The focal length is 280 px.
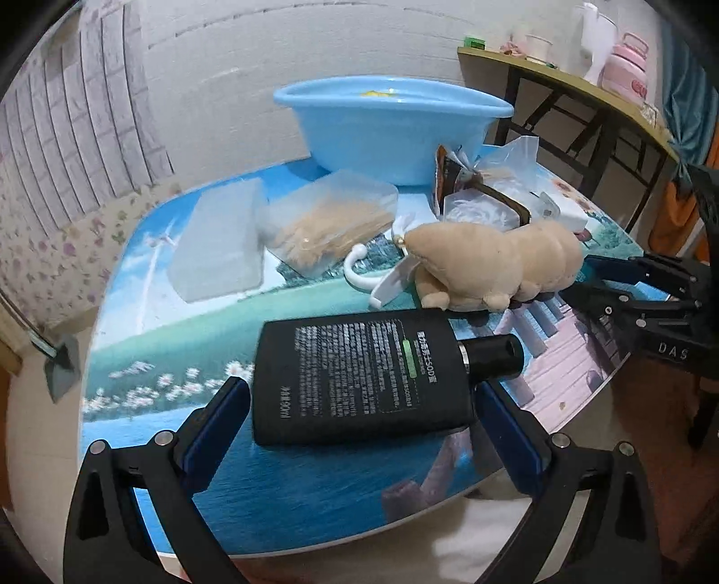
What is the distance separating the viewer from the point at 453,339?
0.114 m

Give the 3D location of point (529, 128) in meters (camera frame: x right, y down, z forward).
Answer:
(0.537, -0.546, 0.627)

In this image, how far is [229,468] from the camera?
0.098m

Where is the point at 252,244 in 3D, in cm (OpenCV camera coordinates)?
(-6.7, -3.4, 15.9)

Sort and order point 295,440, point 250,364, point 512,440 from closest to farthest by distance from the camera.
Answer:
point 512,440 → point 295,440 → point 250,364

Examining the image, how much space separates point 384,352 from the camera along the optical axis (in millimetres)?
112

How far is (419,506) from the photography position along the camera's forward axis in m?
0.089

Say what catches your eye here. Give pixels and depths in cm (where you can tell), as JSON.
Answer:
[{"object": "toothpick box", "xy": [329, 220], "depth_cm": 19.2}, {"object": "white hook", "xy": [363, 282], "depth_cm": 16.3}, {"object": "clear box", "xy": [215, 242]}, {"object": "side table", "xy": [576, 90]}, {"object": "flat black bottle", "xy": [359, 378], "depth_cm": 10.5}]

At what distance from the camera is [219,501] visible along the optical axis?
0.088m

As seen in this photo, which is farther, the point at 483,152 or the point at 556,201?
the point at 483,152

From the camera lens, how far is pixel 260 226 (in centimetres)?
18.0

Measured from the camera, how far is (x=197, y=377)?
12.7 centimetres

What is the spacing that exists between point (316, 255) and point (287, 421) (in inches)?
4.21

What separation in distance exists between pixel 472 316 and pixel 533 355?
4.4 cm

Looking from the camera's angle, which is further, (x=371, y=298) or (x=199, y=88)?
(x=199, y=88)

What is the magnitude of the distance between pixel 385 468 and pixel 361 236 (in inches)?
5.63

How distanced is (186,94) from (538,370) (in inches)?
32.63

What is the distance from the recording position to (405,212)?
8.58 inches
